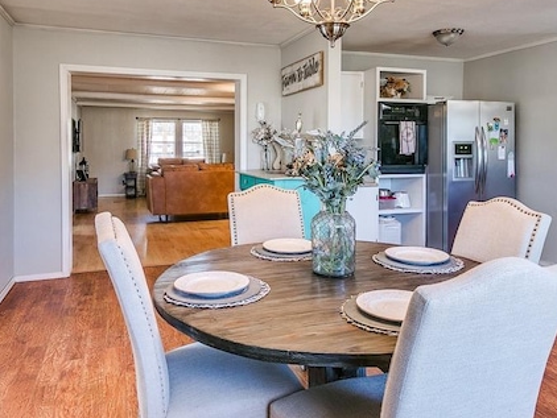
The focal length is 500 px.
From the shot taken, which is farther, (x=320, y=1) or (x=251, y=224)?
(x=320, y=1)

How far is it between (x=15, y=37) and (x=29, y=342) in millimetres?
2756

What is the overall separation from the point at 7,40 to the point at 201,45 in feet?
5.46

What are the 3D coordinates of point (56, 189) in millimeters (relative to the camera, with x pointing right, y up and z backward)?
(-2016, 183, -4680)

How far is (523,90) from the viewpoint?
5.09 metres

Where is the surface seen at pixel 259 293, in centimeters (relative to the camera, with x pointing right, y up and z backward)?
(-6, -26, -158)

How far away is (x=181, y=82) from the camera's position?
27.0 ft

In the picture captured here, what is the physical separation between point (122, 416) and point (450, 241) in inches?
149

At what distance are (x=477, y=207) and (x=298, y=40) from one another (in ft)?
10.1

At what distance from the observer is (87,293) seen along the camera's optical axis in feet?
13.9

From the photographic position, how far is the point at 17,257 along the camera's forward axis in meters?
4.61

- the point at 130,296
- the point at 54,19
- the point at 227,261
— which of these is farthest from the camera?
the point at 54,19

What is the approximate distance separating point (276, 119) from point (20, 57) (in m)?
2.41

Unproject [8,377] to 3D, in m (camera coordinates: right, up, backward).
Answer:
(-1.37, -0.86, -2.66)

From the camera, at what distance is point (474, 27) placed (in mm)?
4365

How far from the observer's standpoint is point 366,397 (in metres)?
1.38

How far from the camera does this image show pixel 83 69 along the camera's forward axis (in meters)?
4.67

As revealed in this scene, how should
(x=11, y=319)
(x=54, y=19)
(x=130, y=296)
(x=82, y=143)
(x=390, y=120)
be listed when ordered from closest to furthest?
1. (x=130, y=296)
2. (x=11, y=319)
3. (x=54, y=19)
4. (x=390, y=120)
5. (x=82, y=143)

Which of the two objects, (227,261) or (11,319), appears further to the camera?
(11,319)

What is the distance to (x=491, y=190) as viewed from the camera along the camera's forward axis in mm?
5098

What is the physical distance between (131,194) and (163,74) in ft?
26.6

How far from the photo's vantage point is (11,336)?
325 cm

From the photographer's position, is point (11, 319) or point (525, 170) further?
point (525, 170)
